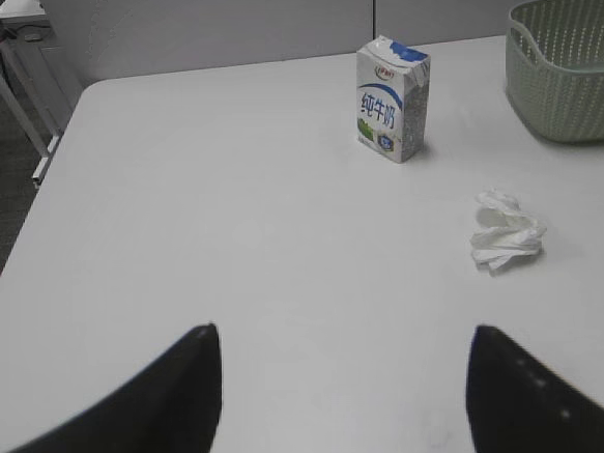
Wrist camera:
**Question:** Could you tell me the side and height adjustment to line the gripper up with the milk carton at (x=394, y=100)? Give it in inches. Digits only. Use signs: + is right and down.
**Answer:** [2.1, -0.5]

**Question:** How far ahead along the tool axis is the milk carton from the TCP? Give it in inches. Digits only.
**Answer:** 14.7

